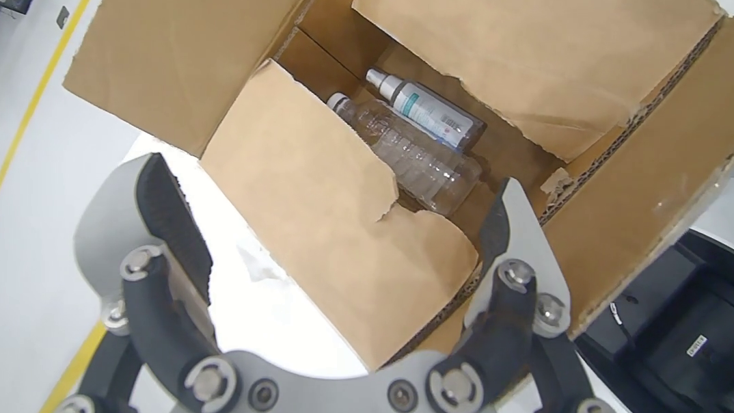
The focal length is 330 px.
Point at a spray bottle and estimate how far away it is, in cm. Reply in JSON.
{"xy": [428, 113], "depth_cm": 33.7}
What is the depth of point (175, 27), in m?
0.252
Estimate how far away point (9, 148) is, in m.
1.955
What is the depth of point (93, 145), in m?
1.606
